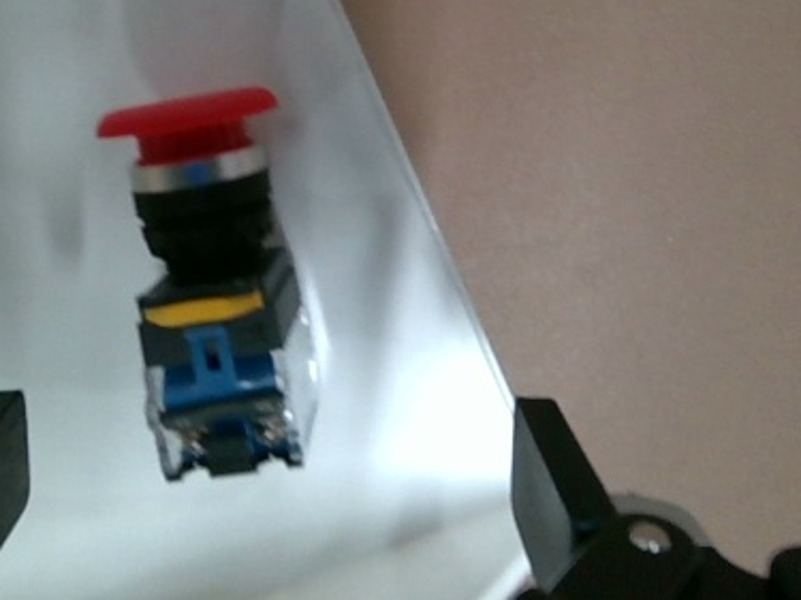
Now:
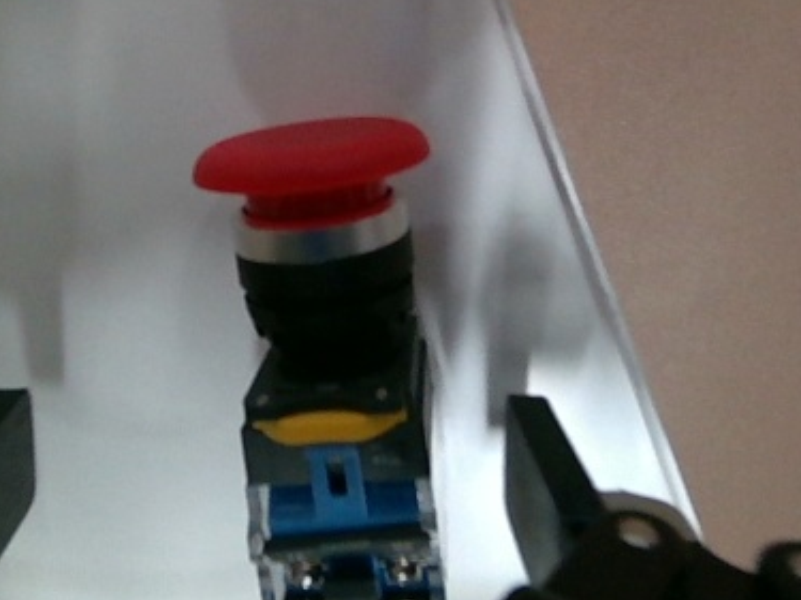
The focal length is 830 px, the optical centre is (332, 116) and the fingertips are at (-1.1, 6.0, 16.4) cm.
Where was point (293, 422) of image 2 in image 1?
[173, 309]
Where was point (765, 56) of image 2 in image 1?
[618, 54]
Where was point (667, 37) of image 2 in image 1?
[529, 41]
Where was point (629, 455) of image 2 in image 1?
[464, 359]
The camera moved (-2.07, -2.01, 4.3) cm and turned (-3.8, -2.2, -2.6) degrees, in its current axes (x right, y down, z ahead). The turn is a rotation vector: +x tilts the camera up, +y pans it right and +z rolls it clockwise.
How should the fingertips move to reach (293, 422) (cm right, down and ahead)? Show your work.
Same point in image 1: (173, 309)
Lens distortion: small
Without the rotation = (173, 309) rotated by (3.8, 2.2, 2.6) degrees = (200, 244)
Disparity in y = 244 - 422 = -178 px
Pixels from centre = 244 - 116 = 128 px
Depth = (focal length * move down - pixels from centre * move ahead) / disparity = (830 * (-2.01) - 128 * 4.3) / (-178) = (-1668.3 - 550.4) / (-178) = -2218.7 / (-178) = 12.5 cm
Right of the camera = (x - centre x) * depth / focal length = (293 - 332) * 12.5 / 830 = -0.6 cm
Down from the camera = (y - centre y) * depth / focal length = (422 - 116) * 12.5 / 830 = 4.6 cm
From the fingertips = (right, down, depth) - fingertips = (-0.6, 4.6, 12.5) - (-1.1, 6.0, 16.4) = (0.5, -1.4, -3.9) cm
Between the fingers? maybe
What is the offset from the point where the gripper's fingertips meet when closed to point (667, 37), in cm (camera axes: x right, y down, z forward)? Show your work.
Same point in image 1: (529, 41)
Lens distortion: small
Without the rotation = (529, 41) rotated by (3.8, 2.2, 2.6) degrees = (569, -6)
Disparity in x = 569 - 667 = -98 px
Pixels from centre = 569 - 332 = 237 px
Depth = (focal length * move right - pixels from centre * move ahead) / disparity = (830 * (-2.07) - 237 * 4.3) / (-98) = (-1718.1 - 1019.1) / (-98) = -2737.2 / (-98) = 27.9 cm
Right of the camera = (x - centre x) * depth / focal length = (667 - 332) * 27.9 / 830 = 11.3 cm
Down from the camera = (y - centre y) * depth / focal length = (37 - 116) * 27.9 / 830 = -2.7 cm
From the fingertips = (right, down, depth) - fingertips = (11.3, -2.7, 27.9) - (-1.1, 6.0, 16.4) = (12.4, -8.7, 11.5) cm
Between the fingers? no
